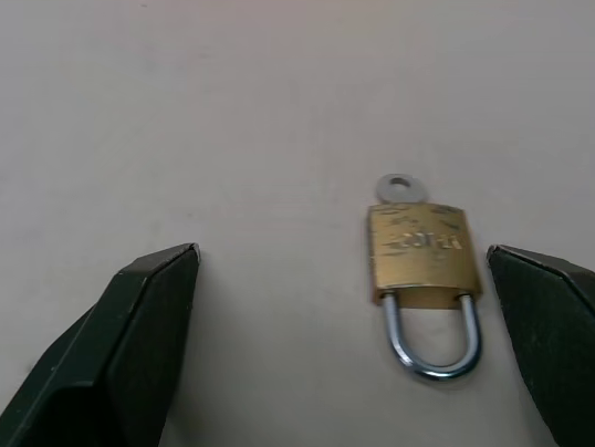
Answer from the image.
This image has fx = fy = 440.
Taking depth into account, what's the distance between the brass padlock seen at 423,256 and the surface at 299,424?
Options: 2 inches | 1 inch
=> 2 inches
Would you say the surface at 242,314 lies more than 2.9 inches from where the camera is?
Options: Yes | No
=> Yes
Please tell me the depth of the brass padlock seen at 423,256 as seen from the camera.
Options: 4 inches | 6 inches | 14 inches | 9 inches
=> 4 inches
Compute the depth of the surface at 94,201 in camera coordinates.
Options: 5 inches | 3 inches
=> 5 inches
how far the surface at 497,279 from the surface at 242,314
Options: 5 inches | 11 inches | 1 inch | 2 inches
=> 2 inches
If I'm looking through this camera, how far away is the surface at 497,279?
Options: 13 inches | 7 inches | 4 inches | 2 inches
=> 4 inches
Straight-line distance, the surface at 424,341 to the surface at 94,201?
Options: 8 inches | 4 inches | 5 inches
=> 4 inches
